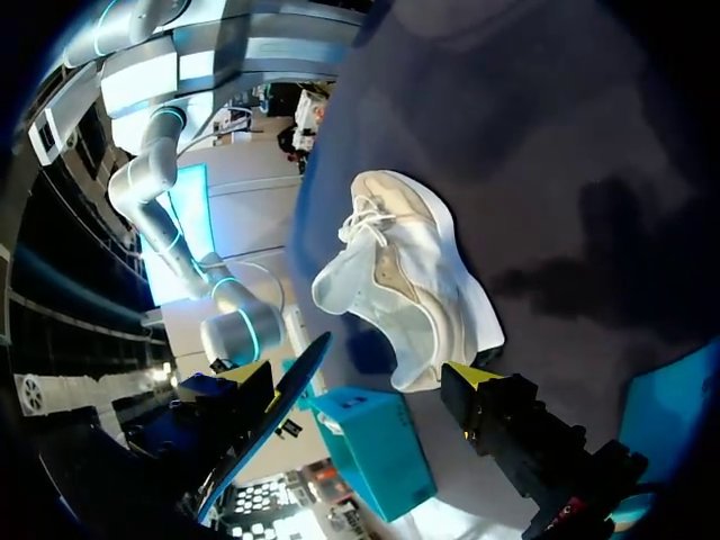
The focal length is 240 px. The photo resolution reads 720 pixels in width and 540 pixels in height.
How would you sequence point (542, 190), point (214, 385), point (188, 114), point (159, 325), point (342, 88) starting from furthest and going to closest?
point (159, 325) > point (188, 114) > point (342, 88) > point (542, 190) > point (214, 385)

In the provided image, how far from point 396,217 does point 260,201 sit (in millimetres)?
2480

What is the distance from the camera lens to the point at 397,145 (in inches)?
11.79

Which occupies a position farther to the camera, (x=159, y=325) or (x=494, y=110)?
(x=159, y=325)

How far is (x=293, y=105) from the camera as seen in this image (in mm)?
2072

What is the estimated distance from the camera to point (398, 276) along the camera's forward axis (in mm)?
210

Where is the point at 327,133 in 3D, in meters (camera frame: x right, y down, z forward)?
(-0.068, -0.325, 0.471)

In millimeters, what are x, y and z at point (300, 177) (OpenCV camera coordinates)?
(-675, -1171, 2604)

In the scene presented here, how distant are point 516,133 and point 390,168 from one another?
20.0cm

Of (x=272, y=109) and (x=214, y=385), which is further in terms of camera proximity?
(x=272, y=109)

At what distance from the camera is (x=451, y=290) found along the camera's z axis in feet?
0.69

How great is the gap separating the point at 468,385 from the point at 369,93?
0.42 meters

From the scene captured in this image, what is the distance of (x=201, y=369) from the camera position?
5.784 feet

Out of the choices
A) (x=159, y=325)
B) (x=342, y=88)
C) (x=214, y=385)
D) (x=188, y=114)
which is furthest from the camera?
(x=159, y=325)

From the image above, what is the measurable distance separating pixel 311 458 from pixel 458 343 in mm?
2775

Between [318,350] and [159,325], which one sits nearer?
[318,350]

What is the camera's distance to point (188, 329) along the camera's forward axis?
1.78 meters

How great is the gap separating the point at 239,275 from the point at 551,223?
234.3 cm

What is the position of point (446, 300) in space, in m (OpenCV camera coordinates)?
(0.079, 0.023, 0.202)

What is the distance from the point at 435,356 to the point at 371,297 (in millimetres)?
103

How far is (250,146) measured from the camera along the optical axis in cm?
244.3

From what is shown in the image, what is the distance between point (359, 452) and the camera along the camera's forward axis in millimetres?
352

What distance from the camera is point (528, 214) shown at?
171 millimetres
